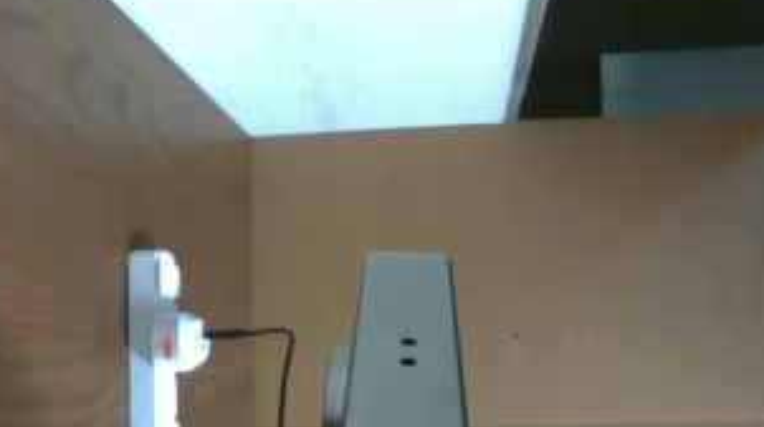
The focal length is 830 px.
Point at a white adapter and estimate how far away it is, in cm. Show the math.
Pixel: (165, 332)
Opposite edges: (130, 368), (196, 368)
Apparent size = 196 - 130 = 66 px
Physical size: about 5.8 cm
Distance from the camera = focal length * physical size / apparent size = 830 * 5.8 / 66 = 72.9 cm
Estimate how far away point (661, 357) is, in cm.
106.1
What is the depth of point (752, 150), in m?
1.059
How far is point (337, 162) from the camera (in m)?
1.153
